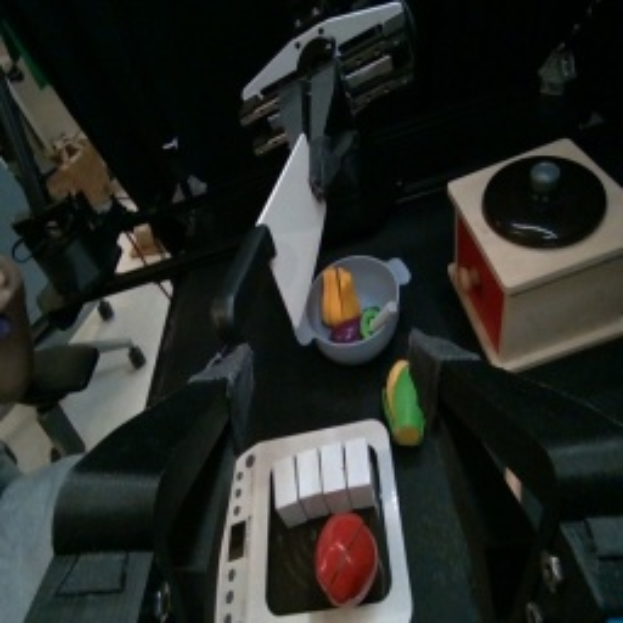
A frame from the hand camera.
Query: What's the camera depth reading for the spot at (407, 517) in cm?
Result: I'd say 37.9 centimetres.
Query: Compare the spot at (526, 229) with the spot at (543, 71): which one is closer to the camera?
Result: The nearer one is the spot at (526, 229).
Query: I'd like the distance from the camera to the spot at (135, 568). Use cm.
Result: It's about 6.8 centimetres away.
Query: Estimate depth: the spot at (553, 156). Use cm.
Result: The depth is 42.3 centimetres.
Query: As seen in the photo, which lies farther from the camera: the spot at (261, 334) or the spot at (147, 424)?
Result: The farther one is the spot at (261, 334).
